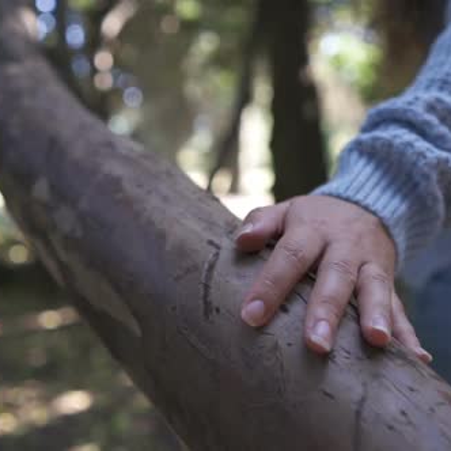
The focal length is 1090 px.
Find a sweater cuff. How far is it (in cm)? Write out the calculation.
Pixel: (383, 194)
Opposite edges: (344, 150), (425, 245)
Apparent span = √((425 - 344)² + (245 - 150)²) = 125 px
Physical span ≈ 9.0 cm
Depth = focal length × physical span / apparent span = 1090 × 9.0 / 125 = 78.5 cm
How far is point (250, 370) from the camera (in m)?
0.67
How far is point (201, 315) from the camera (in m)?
0.71
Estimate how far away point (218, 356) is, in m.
0.69
